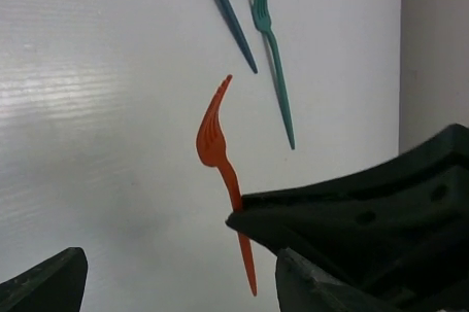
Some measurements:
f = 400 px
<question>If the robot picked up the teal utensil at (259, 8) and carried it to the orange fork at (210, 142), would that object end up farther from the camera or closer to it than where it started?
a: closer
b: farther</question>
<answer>a</answer>
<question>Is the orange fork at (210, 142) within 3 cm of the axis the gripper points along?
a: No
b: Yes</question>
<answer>b</answer>
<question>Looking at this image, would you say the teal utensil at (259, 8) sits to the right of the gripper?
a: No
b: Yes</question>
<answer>b</answer>
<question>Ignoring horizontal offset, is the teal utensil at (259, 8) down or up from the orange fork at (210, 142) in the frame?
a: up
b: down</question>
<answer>a</answer>
